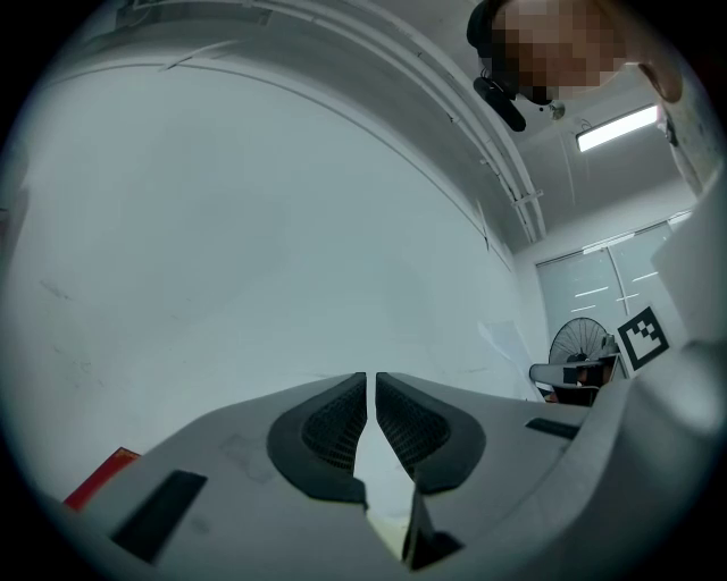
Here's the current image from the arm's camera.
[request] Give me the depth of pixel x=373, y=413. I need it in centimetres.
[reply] ~38 centimetres
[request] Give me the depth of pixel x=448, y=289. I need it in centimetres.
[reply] ~72 centimetres
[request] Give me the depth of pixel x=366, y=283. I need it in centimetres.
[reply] ~48 centimetres
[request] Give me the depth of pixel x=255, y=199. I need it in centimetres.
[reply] ~35 centimetres
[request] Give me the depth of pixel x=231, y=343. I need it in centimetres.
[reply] ~27 centimetres
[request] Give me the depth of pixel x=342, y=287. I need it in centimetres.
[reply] ~43 centimetres
